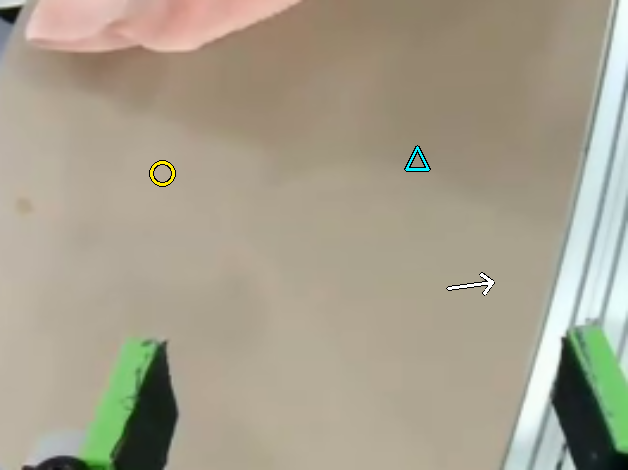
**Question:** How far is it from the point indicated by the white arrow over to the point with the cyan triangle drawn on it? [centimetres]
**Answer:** about 12.8 cm

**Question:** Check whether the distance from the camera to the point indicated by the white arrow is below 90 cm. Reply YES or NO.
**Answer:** YES

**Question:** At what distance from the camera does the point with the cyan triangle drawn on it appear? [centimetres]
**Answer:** about 60.8 cm

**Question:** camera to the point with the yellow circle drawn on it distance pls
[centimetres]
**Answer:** about 63.9 cm

